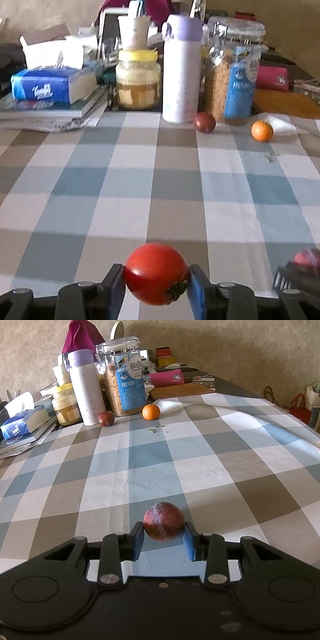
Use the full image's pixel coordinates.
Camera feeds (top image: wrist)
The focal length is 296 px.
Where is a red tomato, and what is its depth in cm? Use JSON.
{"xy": [155, 279], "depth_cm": 13.0}
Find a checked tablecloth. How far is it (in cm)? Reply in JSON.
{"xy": [155, 190], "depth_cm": 37.0}
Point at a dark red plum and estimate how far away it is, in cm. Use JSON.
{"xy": [204, 121], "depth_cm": 47.0}
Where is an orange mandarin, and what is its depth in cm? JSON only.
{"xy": [262, 130], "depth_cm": 46.2}
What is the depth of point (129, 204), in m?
0.35
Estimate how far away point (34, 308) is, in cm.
9.0
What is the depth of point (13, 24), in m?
1.35
